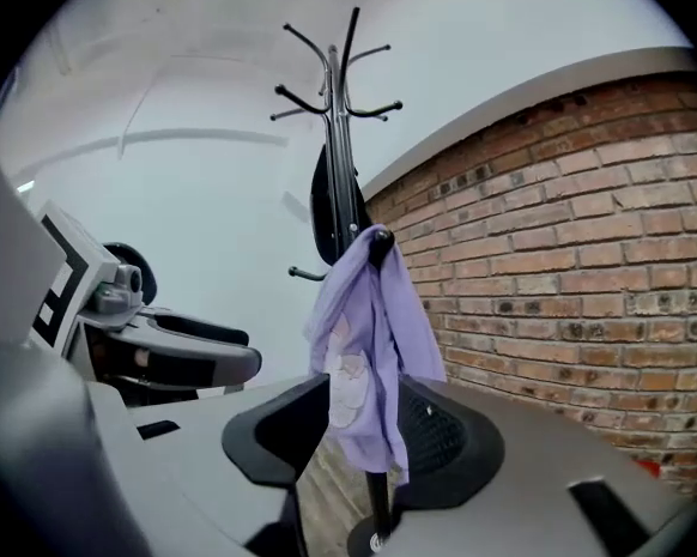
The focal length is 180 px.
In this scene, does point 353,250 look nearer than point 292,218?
Yes

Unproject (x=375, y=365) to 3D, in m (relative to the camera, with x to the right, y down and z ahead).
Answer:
(0.029, 0.095, 0.183)

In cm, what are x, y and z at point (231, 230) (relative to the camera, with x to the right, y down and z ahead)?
(-70.9, -29.6, 99.0)

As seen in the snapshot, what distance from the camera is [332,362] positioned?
6.96 inches

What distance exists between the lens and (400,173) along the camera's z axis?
2.086 ft

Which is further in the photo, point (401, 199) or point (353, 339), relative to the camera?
point (401, 199)

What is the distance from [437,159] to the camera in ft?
1.83

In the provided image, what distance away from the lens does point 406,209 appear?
716mm

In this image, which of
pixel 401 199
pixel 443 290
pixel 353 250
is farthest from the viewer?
pixel 401 199

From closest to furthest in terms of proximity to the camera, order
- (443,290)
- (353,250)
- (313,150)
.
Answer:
1. (353,250)
2. (443,290)
3. (313,150)

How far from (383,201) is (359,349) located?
809 mm

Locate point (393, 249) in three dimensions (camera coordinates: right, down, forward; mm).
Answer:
(45, -29, 178)

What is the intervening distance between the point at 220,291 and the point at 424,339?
1119 millimetres

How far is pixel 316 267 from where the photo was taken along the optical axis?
1.11m

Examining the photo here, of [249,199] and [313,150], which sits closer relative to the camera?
[249,199]

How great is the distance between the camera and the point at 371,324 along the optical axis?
0.601ft

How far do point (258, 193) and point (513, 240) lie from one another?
1.33m

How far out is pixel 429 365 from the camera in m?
0.17

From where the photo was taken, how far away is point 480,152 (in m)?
0.42

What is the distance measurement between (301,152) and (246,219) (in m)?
0.68

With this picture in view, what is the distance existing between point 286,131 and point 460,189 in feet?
4.51

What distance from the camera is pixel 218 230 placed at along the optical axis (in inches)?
37.49

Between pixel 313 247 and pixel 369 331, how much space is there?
1048 millimetres
